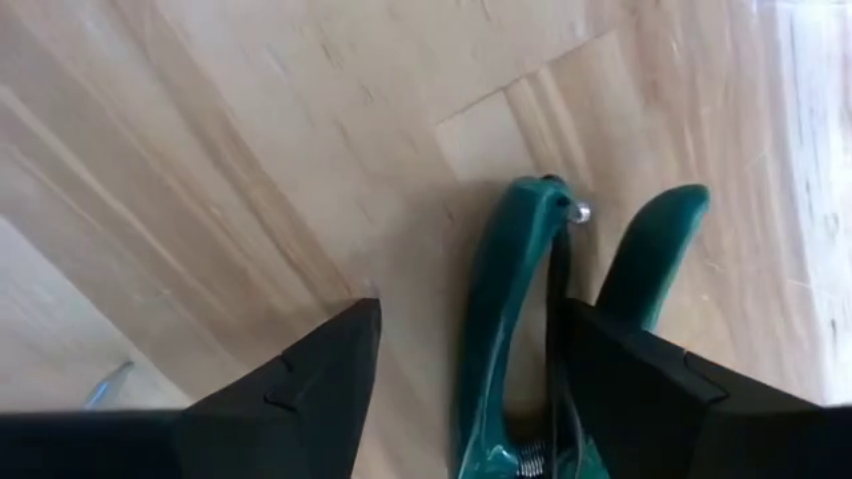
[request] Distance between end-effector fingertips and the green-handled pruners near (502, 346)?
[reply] About 12 millimetres.
